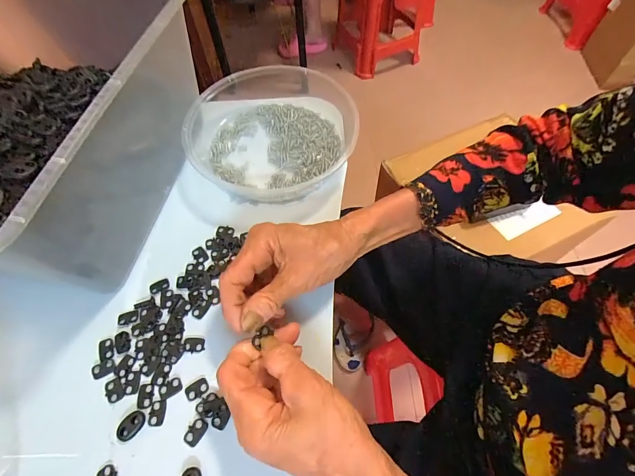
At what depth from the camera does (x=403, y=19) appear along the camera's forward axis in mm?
1788

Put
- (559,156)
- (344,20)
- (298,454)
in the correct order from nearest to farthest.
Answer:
1. (298,454)
2. (559,156)
3. (344,20)

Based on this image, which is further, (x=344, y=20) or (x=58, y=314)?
(x=344, y=20)

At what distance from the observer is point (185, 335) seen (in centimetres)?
29.3

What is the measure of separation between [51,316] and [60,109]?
0.618 feet

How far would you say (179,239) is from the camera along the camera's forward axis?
34.1 centimetres

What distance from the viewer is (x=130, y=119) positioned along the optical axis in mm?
365

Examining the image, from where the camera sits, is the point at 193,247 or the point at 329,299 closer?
the point at 329,299

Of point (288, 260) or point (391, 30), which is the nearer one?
point (288, 260)

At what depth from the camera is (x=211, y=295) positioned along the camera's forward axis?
31.1cm

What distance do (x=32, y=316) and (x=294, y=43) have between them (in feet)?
5.876

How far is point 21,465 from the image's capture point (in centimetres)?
24.7

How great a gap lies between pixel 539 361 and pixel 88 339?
15.33 inches

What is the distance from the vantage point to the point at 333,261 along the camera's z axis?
0.258 meters

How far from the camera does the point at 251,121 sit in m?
0.414

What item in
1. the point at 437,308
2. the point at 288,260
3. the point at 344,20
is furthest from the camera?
the point at 344,20

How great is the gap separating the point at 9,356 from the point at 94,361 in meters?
0.067

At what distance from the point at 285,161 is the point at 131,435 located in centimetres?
29.1

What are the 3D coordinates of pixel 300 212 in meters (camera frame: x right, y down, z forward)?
(-0.019, -0.028, 0.358)

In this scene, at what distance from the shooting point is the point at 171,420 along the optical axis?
0.851 ft

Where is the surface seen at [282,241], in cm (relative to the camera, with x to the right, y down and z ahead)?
(-2.7, 0.3, 25.6)

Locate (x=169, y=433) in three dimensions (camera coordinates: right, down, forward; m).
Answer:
(-0.114, 0.150, 0.255)

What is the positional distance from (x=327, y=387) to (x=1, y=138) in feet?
1.122
